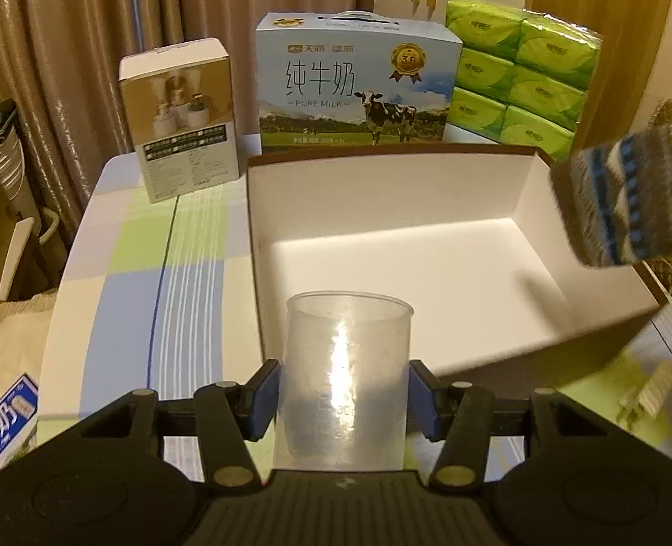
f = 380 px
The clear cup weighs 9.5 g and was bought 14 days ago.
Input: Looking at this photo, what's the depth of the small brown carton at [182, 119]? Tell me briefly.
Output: 16.3 in, roughly.
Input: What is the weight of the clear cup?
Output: The clear cup weighs 9.5 g.
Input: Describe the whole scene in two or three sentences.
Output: A table with a pastel checked cover holds a large open box with a white inside, and a gripper holds a clear cup in front of it. Behind the box are a milk carton with a cow on it, a stack of green packets and a smaller brown and white box. A patterned knitted sleeve reaches in from the right, and brown curtains hang in the background.
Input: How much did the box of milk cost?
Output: Can't tell from the photo.
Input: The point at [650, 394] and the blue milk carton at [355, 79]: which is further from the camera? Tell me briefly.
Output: I think the blue milk carton.
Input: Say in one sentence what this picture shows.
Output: A black gripper holds a clear plastic cup in front of an open box on a table, with packaged goods standing behind it.
